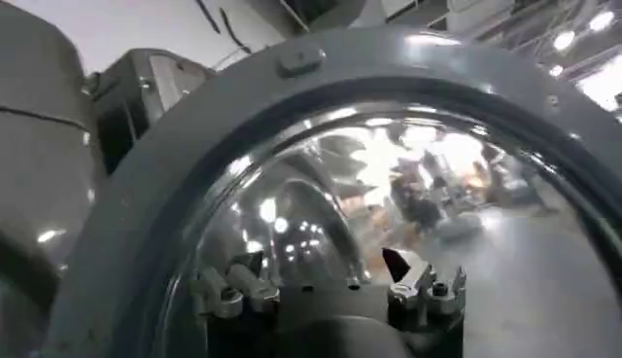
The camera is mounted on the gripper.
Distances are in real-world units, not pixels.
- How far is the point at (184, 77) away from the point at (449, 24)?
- 713.0 cm.
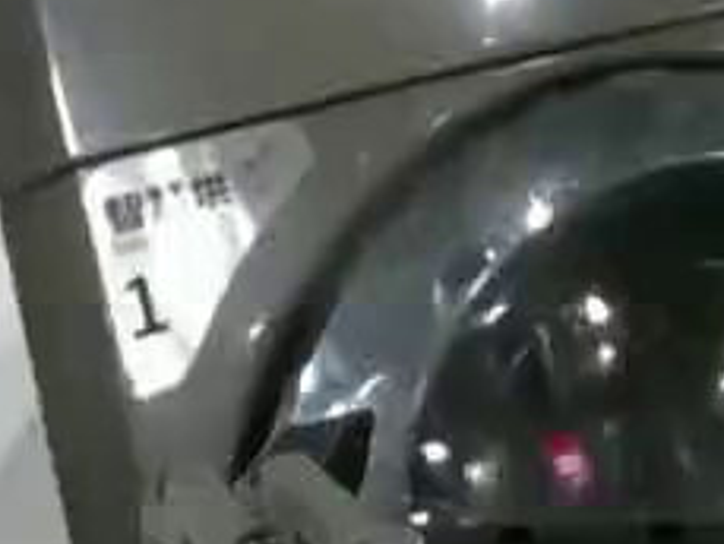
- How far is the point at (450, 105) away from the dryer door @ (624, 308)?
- 15.2 cm.
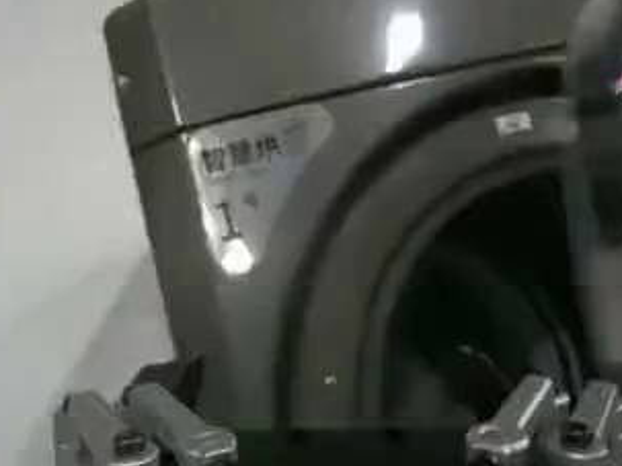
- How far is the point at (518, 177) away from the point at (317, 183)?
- 17.5 cm.
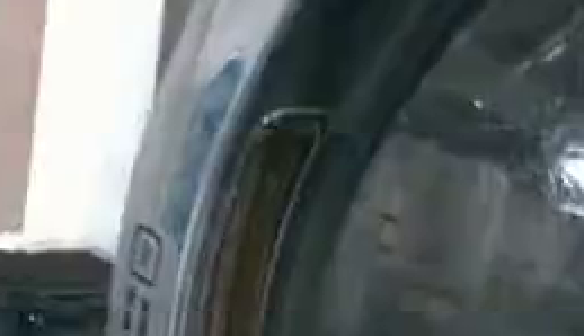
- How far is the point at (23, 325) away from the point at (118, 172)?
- 37.4 cm.
